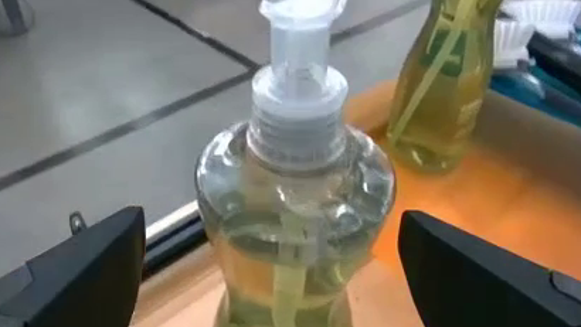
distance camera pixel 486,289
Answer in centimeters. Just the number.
8.1
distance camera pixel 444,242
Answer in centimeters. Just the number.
9.2
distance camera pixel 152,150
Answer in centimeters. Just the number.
185.7
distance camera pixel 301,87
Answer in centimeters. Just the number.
11.5
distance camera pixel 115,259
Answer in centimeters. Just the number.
8.2
